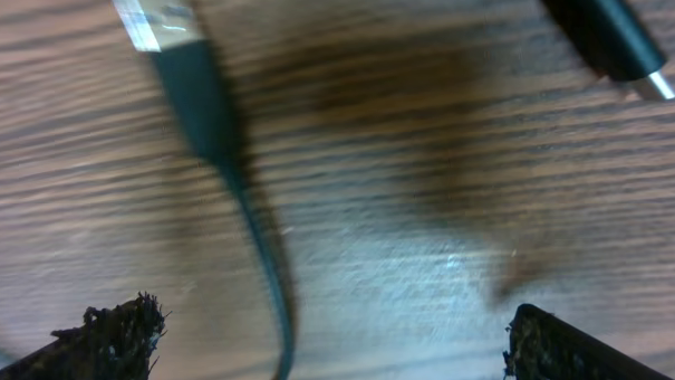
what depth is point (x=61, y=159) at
About 0.106 meters.
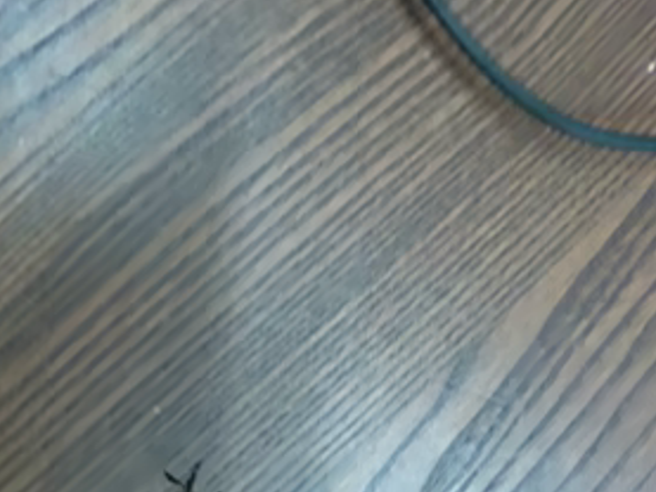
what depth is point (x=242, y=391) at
About 0.191 meters.
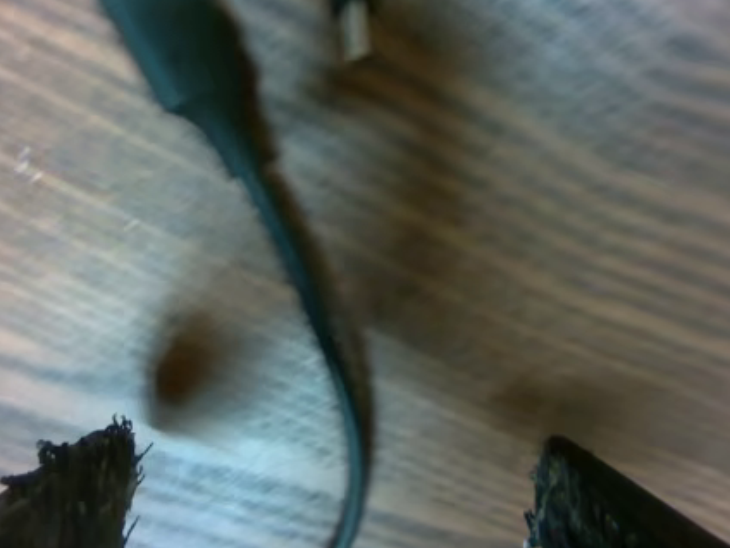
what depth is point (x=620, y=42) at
About 0.079 meters.
